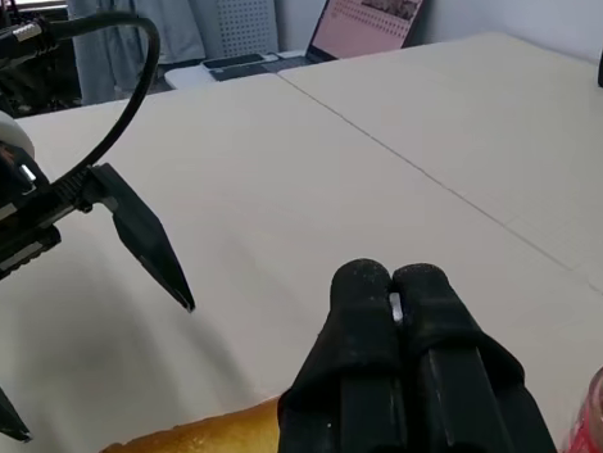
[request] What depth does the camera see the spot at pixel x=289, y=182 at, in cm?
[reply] Around 42.0 cm.
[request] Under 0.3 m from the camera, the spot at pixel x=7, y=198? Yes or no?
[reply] Yes.
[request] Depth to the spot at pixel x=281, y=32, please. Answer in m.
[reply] Around 1.507 m.
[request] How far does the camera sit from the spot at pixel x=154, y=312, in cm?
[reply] Around 30.3 cm.
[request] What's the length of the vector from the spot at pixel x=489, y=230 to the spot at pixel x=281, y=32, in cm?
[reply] Around 130.0 cm.
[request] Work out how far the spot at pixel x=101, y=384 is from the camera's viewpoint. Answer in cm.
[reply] Around 26.1 cm.
